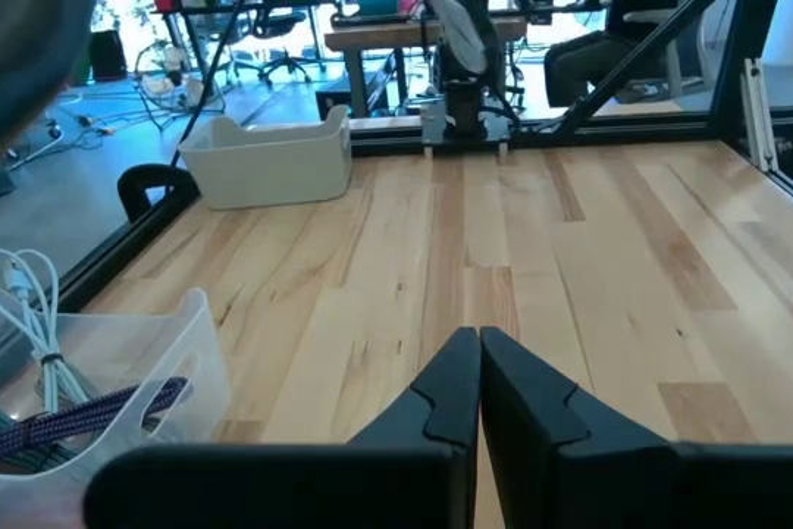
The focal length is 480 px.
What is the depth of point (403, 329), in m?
0.39
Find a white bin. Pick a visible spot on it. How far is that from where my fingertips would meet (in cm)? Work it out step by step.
Where the fingertips would meet: pixel (480, 353), depth ≈ 11.0 cm
White bin: pixel (262, 166), depth ≈ 56.6 cm
Forward = object depth − fingertip depth = 56.6 − 11.0 = 45.6 cm
Right of the fingertips ≈ -21.8 cm
Down from the fingertips ≈ -14.2 cm
Straight-line distance = √(forward² + right² + down²) = √(45.6² + (-21.8)² + (-14.2)²) = 52.5 cm
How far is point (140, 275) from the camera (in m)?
0.49
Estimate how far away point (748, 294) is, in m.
0.40
